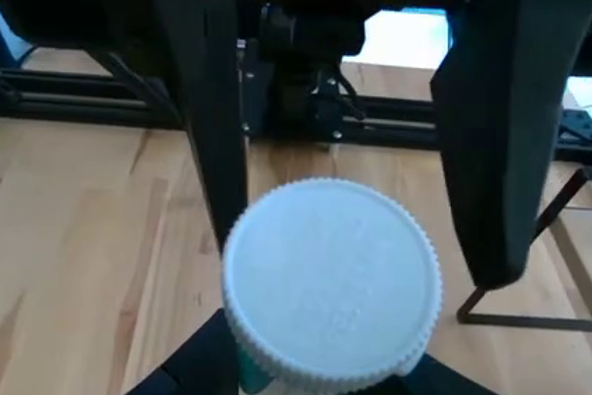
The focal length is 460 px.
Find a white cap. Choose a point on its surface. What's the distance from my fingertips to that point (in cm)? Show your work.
Where the fingertips would meet: pixel (289, 325), depth ≈ 10.9 cm
White cap: pixel (331, 269), depth ≈ 6.3 cm
Ahead = object depth − fingertip depth = 6.3 − 10.9 = -4.6 cm
Right of the fingertips ≈ 0.1 cm
Down from the fingertips ≈ -1.5 cm
Total distance = √(ahead² + right² + down²) = √((-4.6)² + 0.1² + (-1.5)²) = 4.8 cm
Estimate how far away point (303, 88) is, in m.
0.509
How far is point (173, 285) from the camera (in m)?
0.414
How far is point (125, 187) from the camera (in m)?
0.485
